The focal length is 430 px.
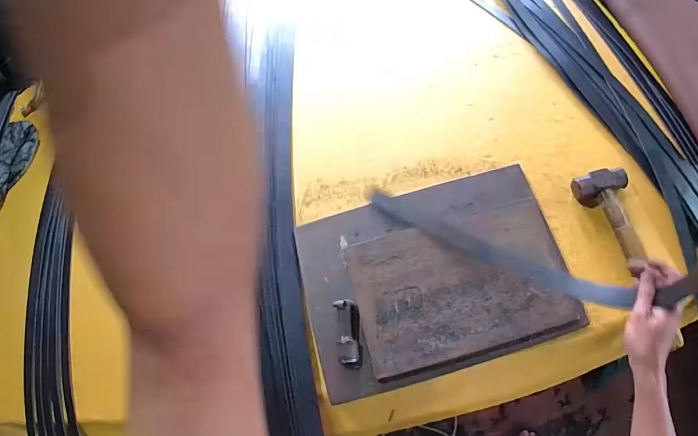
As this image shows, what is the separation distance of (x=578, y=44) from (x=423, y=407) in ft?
2.79

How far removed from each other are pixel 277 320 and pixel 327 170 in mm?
289

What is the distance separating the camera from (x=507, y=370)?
56.0cm

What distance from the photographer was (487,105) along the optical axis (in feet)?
2.58

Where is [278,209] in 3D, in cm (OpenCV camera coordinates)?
(-12.4, -1.6, 75.0)

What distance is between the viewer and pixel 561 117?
74.6 cm

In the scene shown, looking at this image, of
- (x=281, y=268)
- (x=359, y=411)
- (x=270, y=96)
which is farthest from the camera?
(x=270, y=96)

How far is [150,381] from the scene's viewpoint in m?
0.15

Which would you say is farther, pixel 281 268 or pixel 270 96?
pixel 270 96

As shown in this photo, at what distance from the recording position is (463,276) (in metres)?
0.61

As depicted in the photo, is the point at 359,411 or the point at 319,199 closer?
the point at 359,411

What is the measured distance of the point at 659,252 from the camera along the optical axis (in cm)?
55.5

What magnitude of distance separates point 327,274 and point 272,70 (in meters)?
0.54

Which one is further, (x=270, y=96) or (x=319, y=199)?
(x=270, y=96)

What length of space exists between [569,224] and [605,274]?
0.343 ft

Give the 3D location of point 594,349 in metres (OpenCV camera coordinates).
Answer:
(0.361, 0.196, 0.540)

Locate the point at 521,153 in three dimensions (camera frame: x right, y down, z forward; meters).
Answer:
(0.309, -0.121, 0.726)

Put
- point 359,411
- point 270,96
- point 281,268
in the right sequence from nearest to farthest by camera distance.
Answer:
point 359,411 < point 281,268 < point 270,96

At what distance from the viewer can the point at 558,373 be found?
1.811ft

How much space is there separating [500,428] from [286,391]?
96.9cm

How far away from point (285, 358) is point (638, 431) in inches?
19.24

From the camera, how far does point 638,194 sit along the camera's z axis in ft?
2.04

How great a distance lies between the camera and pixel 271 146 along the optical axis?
822 mm
